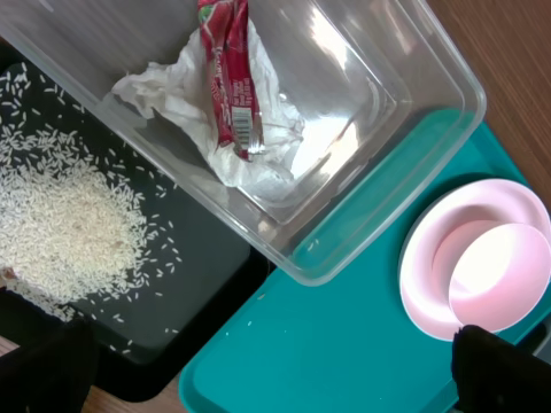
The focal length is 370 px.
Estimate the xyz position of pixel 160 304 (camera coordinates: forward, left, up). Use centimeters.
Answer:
(35.4, 11.0, -9.3)

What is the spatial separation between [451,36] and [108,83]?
30.6 cm

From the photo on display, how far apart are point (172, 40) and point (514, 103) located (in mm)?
337

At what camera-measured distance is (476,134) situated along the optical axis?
0.369 m

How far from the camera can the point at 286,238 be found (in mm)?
355

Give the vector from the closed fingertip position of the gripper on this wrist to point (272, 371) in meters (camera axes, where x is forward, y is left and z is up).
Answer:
(0.306, 0.003, -0.144)

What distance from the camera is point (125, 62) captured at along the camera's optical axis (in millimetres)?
292

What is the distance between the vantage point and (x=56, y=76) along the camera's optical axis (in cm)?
20.5

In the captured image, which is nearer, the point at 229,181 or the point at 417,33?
the point at 417,33

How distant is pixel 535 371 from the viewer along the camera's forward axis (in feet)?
0.223

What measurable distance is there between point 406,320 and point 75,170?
370mm

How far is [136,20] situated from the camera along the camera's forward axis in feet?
0.937

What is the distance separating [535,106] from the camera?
15.06 inches

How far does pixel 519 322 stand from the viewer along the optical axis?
44.8 cm

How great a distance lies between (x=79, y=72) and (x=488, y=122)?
37.6 cm

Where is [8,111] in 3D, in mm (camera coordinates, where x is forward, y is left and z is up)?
(285, 205, 73)

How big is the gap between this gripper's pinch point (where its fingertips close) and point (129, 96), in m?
0.216

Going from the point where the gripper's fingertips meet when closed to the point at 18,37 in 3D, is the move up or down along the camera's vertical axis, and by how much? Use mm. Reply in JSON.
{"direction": "up", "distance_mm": 126}

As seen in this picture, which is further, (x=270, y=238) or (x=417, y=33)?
(x=270, y=238)

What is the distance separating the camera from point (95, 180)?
311mm

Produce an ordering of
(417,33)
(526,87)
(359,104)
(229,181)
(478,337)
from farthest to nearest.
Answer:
(526,87)
(359,104)
(229,181)
(417,33)
(478,337)

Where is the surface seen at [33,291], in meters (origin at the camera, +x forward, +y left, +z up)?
(0.326, 0.213, -0.075)

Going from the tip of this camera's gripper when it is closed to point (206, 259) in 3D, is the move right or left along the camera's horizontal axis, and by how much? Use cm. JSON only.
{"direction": "left", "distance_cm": 6.5}

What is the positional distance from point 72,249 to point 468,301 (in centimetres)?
41.4

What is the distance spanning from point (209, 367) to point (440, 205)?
28.6 cm

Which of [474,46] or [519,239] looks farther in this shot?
[519,239]

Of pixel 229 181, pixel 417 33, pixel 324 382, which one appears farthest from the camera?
pixel 324 382
